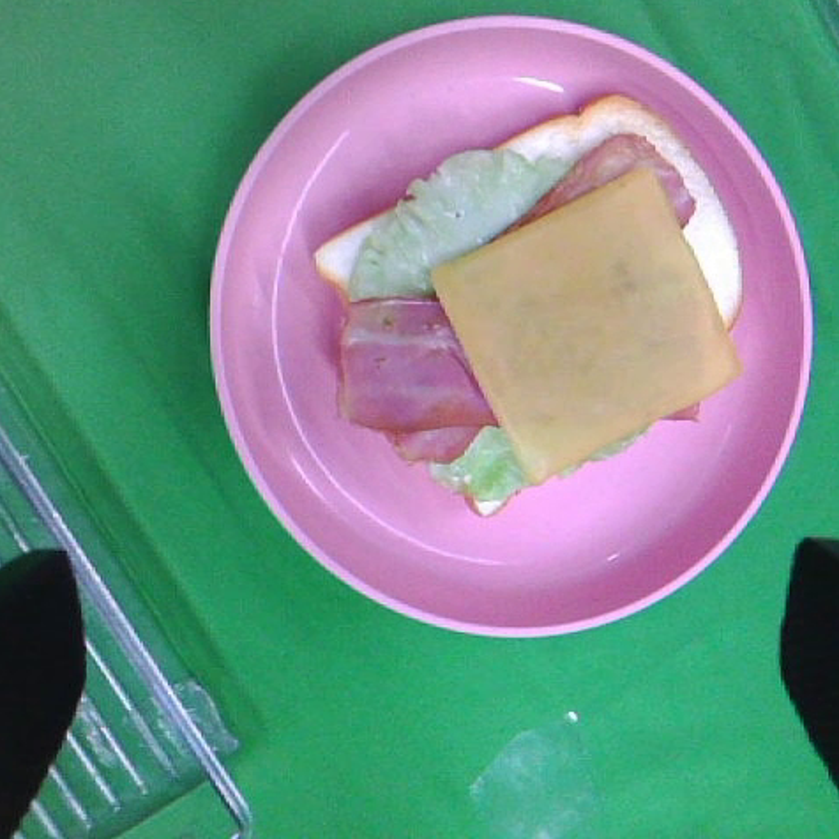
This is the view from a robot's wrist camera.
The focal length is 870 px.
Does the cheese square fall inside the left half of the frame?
no
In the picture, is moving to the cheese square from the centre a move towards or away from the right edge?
towards
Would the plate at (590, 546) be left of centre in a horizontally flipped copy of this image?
yes
